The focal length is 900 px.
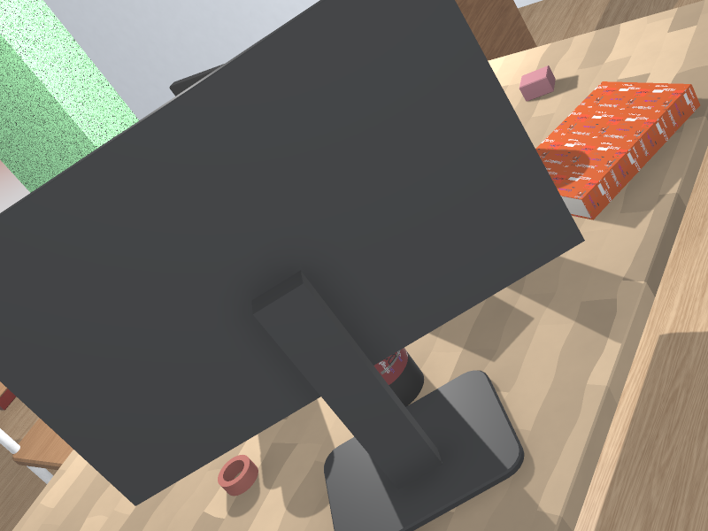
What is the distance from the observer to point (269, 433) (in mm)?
1165

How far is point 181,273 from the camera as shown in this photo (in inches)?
32.17

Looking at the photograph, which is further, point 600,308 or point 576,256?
point 576,256

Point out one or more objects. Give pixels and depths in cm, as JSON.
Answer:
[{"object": "block", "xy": [537, 83], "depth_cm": 143.7}, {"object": "monitor", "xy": [287, 263], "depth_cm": 82.8}, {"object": "book", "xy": [612, 140], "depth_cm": 117.6}]

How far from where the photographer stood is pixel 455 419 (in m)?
0.980

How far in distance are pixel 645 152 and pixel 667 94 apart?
0.316 ft

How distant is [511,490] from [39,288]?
48.5 centimetres

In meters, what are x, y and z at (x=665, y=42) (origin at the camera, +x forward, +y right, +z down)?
(1.365, 0.475, -0.341)

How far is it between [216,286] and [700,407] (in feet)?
4.653

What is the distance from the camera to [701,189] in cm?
244.8

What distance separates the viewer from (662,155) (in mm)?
1154

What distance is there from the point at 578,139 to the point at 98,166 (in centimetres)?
70.6

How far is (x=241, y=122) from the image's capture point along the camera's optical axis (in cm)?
75.7

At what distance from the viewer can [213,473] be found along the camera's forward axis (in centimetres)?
116.4

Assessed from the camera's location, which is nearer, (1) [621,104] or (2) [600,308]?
(2) [600,308]

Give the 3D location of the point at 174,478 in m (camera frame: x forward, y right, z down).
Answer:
(0.930, -0.186, 0.221)

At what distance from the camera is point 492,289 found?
2.874 feet

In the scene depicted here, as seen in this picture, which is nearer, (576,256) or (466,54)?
(466,54)
